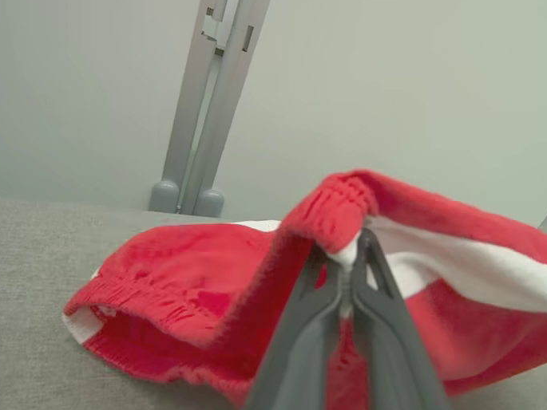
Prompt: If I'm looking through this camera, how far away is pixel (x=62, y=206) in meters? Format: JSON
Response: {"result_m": 0.324}

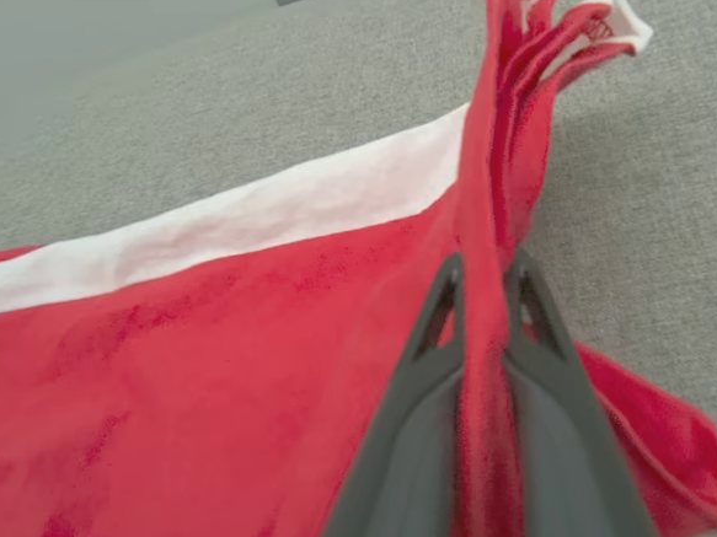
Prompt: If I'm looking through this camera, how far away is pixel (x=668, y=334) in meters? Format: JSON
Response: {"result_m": 0.142}

